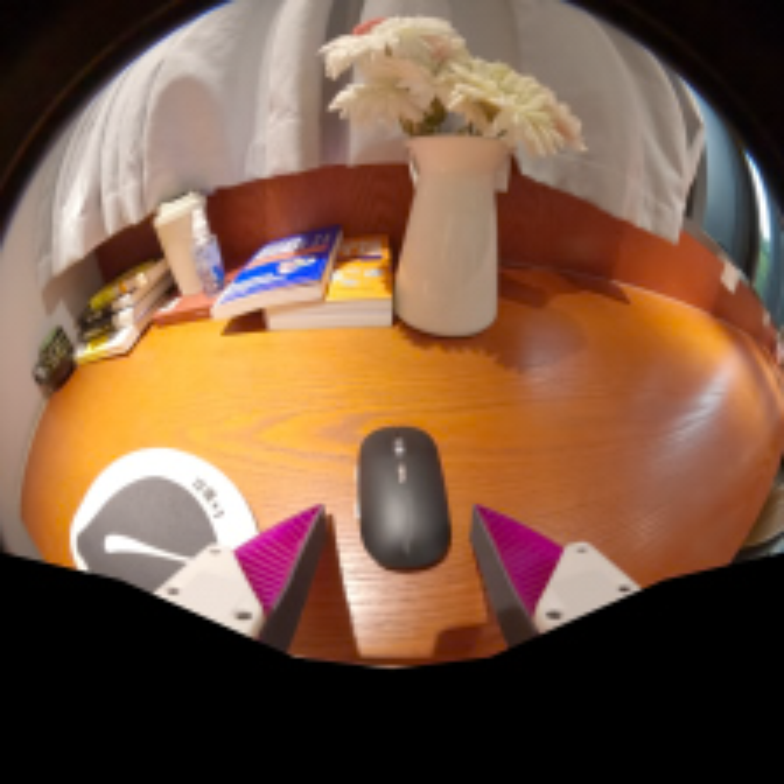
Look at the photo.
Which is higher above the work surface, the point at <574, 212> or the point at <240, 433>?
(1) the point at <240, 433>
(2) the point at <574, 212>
2
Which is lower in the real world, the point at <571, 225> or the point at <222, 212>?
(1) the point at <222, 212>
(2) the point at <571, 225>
2
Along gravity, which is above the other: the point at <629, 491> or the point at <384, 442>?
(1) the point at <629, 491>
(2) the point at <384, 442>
2
